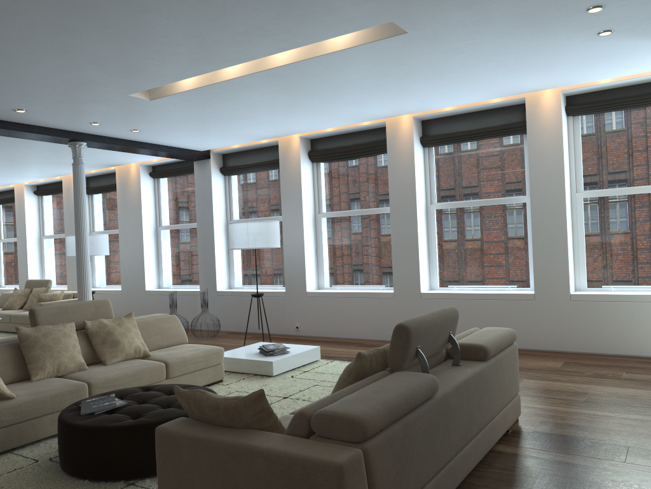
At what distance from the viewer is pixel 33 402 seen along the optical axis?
4.09 m

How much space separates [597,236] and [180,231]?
697cm

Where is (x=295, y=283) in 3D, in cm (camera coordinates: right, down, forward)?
(-46, 58, 857)

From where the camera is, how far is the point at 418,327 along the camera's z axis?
307 cm

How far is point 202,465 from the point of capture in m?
2.41

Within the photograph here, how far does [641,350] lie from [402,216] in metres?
3.20

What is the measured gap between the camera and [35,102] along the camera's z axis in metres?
5.91

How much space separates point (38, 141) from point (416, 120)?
196 inches

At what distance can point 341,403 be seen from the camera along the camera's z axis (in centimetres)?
242

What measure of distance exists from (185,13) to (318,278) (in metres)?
5.39

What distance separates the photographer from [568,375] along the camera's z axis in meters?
5.44

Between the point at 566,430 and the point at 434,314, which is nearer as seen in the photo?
the point at 434,314

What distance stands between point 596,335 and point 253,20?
498cm

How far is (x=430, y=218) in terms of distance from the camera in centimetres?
772

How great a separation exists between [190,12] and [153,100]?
7.77ft

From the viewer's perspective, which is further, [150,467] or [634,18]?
[634,18]

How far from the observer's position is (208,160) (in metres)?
9.47

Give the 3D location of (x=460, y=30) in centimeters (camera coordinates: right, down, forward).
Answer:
(106, -167, 440)

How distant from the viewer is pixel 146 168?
1055cm

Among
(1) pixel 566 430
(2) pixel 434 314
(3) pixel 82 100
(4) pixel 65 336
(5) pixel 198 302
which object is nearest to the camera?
(2) pixel 434 314

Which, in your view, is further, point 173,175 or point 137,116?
point 173,175

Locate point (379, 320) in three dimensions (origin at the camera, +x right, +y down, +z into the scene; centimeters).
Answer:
(74, 105, 781)

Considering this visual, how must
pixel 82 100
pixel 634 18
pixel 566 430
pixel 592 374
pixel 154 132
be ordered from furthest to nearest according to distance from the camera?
pixel 154 132 → pixel 82 100 → pixel 592 374 → pixel 634 18 → pixel 566 430
